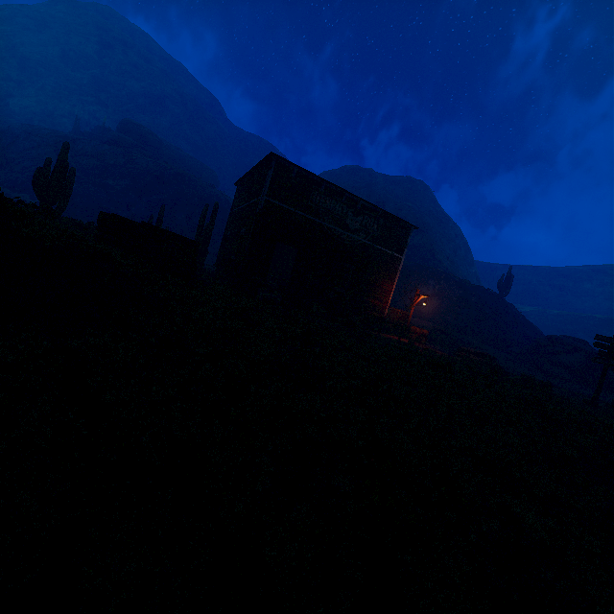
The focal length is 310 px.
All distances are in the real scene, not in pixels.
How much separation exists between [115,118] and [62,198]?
68.0 metres

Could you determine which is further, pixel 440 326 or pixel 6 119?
pixel 6 119

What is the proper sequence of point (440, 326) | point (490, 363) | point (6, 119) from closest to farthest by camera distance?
point (490, 363) < point (440, 326) < point (6, 119)

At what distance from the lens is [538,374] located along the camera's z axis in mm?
23891

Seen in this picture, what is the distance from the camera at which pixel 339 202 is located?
17.5 metres

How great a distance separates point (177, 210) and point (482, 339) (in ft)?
130

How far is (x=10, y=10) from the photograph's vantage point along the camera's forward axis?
7412cm

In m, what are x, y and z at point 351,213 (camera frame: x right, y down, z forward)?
(2.61, -5.47, 17.94)

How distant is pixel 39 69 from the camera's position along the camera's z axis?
66.1 metres

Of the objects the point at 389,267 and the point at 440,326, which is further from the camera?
the point at 440,326

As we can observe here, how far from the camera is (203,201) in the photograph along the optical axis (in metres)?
43.1

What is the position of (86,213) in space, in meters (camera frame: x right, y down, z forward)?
(-25.24, -10.72, 35.19)

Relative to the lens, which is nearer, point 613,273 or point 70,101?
point 70,101

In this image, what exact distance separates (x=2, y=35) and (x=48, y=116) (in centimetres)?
2643

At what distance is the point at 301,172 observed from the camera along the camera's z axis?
1620cm

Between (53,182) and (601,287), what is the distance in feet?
336

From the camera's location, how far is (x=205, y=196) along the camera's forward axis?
4400 cm

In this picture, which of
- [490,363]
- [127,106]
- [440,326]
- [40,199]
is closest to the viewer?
[40,199]

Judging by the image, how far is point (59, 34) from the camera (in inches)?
2965

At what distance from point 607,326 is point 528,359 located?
3944cm

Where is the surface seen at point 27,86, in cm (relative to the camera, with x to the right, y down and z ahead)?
(-5787, -4556, 6353)

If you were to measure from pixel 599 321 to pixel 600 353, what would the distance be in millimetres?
55274

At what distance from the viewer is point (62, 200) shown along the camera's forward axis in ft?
53.4
